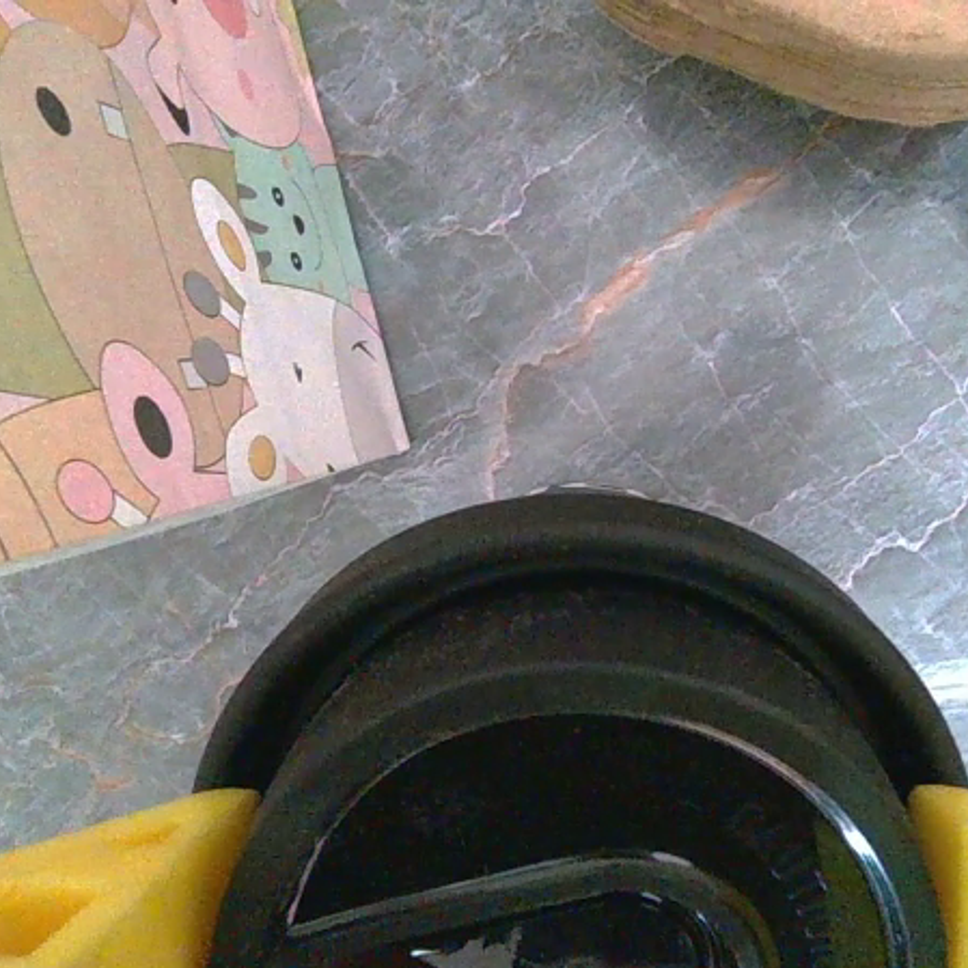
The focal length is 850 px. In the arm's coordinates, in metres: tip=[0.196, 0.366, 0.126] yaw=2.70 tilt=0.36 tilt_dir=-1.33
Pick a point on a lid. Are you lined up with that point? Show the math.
Lid: pixel (574, 626)
Going straight down, the gripper lands at: (585, 827)
Offset right in the image ~ 0.002 m
Offset up in the image ~ 0.026 m
Image right, in the arm's axes = (cos(yaw), sin(yaw)) = (cos(2.70), sin(2.70)) = (-0.904, 0.427)
Image up, in the arm's axes = (-sin(yaw), cos(yaw)) = (-0.427, -0.904)
Move = offset right * image right + offset up * image up = 0.002 * (-0.904, 0.427) + 0.026 * (-0.427, -0.904) = (-0.013, -0.023) m
New position = tip + move = (0.196, 0.366) + (-0.013, -0.023) = (0.183, 0.343) m
Length of the move = sqrt((-0.013)**2 + (-0.023)**2) = 0.026 m
Lined up (within 0.02 m)? 0.026 >= 0.02, so no
